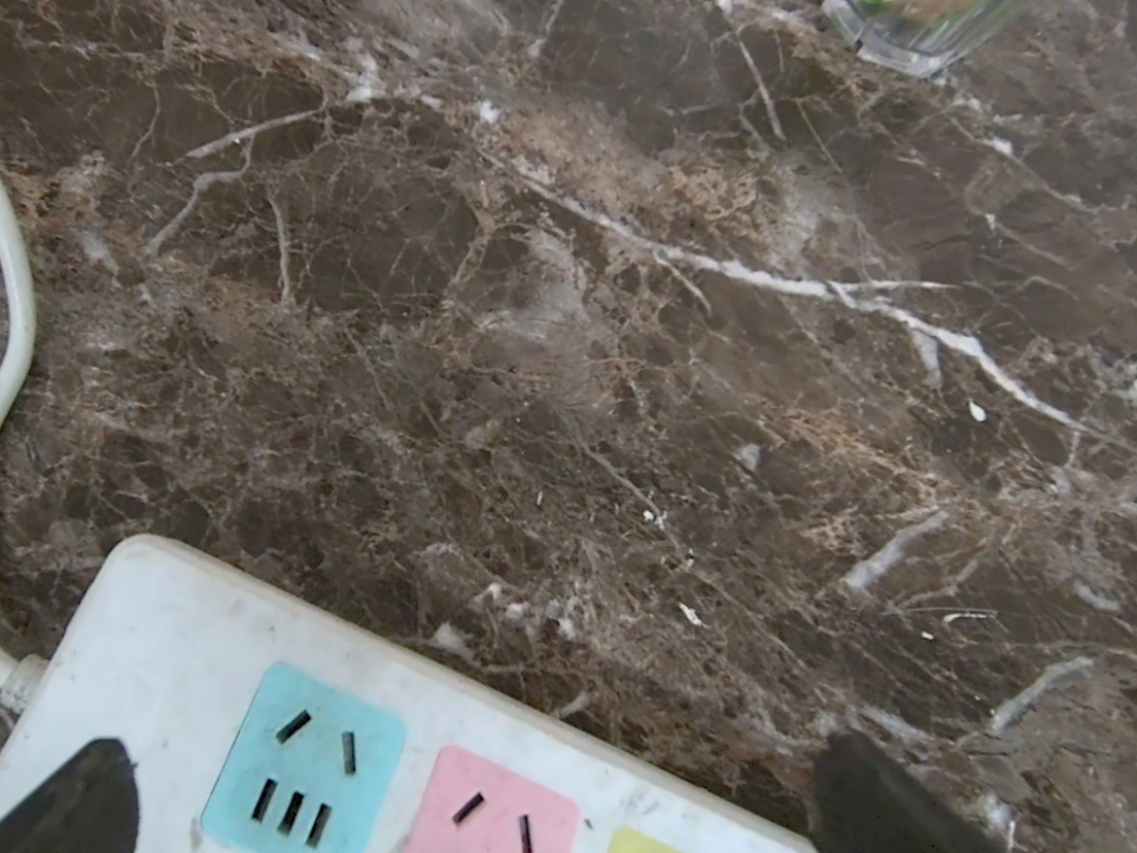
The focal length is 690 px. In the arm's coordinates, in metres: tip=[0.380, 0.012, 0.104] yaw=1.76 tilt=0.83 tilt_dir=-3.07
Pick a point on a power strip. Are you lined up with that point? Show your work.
Power strip: pixel (395, 840)
Going straight down, the gripper lands at: (436, 732)
Error right in the picture ≈ -0.008 m
Error up in the picture ≈ -0.020 m
Picture right, in the arm's axes = (cos(yaw), sin(yaw)) = (cos(1.76), sin(1.76)) = (-0.188, 0.982)
Picture up, in the arm's axes = (-sin(yaw), cos(yaw)) = (-0.982, -0.188)
Move = error right · picture right + error up · picture up = -0.008 · (-0.188, 0.982) + (-0.020) · (-0.982, -0.188) = (0.021, -0.004) m
New position = tip + move = (0.380, 0.012) + (0.021, -0.004) = (0.401, 0.008) m
Length of the move = √(0.021² + (-0.004)²) = 0.021 m
Lined up (within 0.02 m)? 0.021 ≥ 0.02, so no
